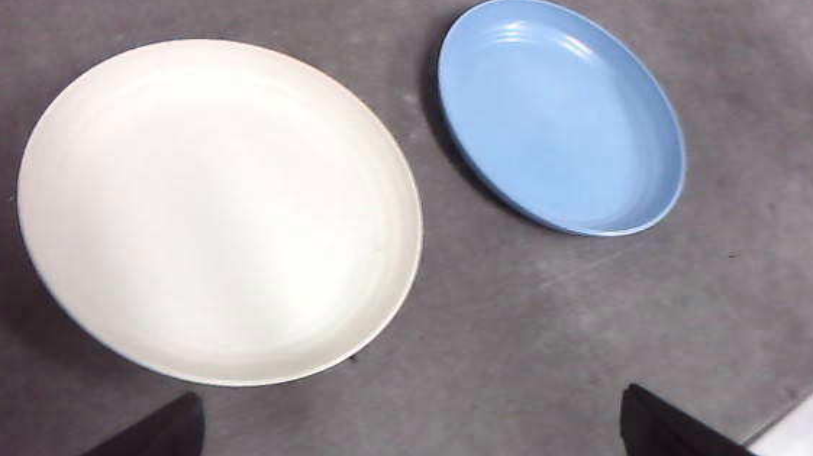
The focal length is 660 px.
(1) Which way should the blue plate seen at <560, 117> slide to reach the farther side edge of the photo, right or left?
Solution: Left.
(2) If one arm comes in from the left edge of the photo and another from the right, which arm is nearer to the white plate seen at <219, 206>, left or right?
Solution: Left.
